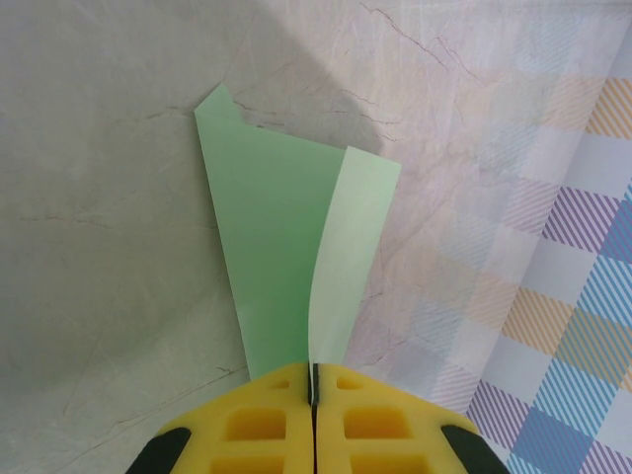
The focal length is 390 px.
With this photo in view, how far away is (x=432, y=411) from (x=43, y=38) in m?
0.090

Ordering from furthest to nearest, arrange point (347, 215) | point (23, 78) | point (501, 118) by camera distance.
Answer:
point (501, 118)
point (347, 215)
point (23, 78)

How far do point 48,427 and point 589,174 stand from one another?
2.394 ft

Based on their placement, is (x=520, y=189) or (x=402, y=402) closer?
(x=402, y=402)

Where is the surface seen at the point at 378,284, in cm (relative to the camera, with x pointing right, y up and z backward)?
(3.4, -2.3, -19.5)

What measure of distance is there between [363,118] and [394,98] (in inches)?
0.78

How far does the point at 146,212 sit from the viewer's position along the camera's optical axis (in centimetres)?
8.7

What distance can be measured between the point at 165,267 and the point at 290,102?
0.056 m

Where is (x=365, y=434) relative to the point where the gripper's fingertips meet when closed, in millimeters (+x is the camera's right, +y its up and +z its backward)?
(9, -1, 22)

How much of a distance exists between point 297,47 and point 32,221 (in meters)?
0.075

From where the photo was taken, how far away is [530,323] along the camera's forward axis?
2.076 feet

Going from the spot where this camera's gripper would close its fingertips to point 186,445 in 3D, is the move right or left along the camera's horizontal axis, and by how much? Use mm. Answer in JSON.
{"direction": "left", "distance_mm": 19}

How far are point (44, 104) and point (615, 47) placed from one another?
678mm

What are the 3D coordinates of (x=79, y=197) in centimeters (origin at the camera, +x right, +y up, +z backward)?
(-4.5, 0.8, -7.5)

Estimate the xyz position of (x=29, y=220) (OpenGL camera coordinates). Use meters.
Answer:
(-0.051, 0.003, -0.070)

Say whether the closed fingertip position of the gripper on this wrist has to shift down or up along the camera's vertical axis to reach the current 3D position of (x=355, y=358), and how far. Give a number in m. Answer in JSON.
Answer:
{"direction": "down", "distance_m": 0.029}

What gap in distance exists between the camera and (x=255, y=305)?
0.396ft

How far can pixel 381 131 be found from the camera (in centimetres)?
14.9

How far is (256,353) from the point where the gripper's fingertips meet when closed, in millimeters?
42

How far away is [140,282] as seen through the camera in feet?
0.302

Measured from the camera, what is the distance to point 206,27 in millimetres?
83

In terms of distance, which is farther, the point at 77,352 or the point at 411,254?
the point at 411,254

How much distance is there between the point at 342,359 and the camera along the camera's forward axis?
7.57 inches

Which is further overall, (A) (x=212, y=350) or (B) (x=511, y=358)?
(B) (x=511, y=358)

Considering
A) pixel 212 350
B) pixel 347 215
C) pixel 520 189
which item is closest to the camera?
pixel 212 350

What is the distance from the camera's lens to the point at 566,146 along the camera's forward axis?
480mm

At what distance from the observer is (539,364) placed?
24.44 inches
